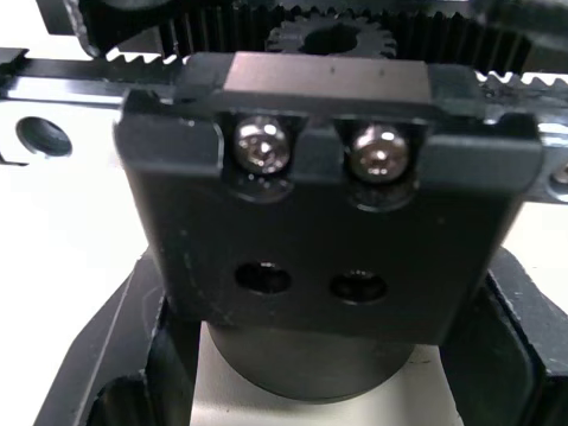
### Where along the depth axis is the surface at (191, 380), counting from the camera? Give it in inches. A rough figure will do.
3 inches.

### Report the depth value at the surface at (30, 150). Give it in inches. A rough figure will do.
2 inches.

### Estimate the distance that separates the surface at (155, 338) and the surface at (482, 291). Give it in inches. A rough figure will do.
2 inches.

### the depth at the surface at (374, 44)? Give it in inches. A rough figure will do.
2 inches.

